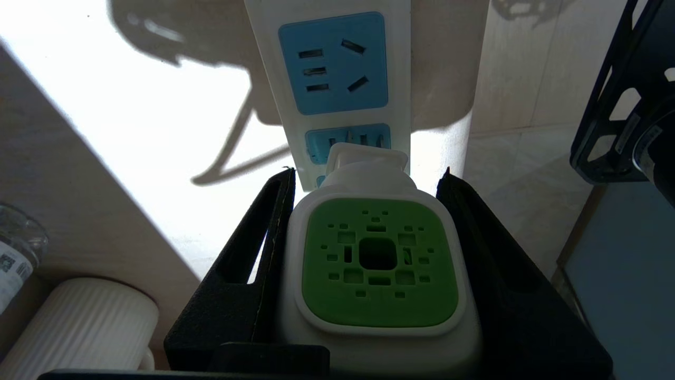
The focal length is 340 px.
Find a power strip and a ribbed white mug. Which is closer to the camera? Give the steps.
Power strip: at (334, 44), depth ≈ 11.5 cm
Ribbed white mug: at (90, 329), depth ≈ 26.8 cm
Depths: 11.5 < 26.8
Closer: power strip
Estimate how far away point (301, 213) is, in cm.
9.1
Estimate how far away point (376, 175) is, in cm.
10.2
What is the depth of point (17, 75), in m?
0.157
